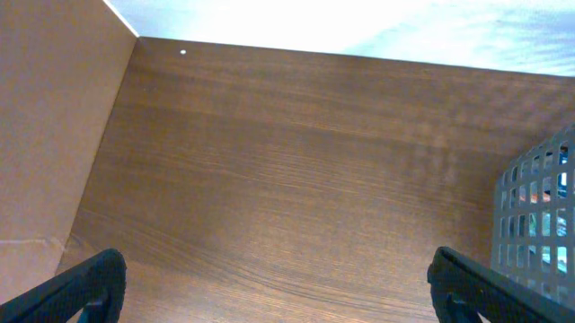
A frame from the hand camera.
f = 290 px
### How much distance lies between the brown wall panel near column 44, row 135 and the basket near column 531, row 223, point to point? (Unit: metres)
Approximately 0.679 metres.

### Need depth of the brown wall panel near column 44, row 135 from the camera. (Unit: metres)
Approximately 0.447 metres.

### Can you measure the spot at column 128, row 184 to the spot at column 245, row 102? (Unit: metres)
Approximately 0.257 metres.

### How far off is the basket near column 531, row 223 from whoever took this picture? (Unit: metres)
Approximately 0.335 metres.

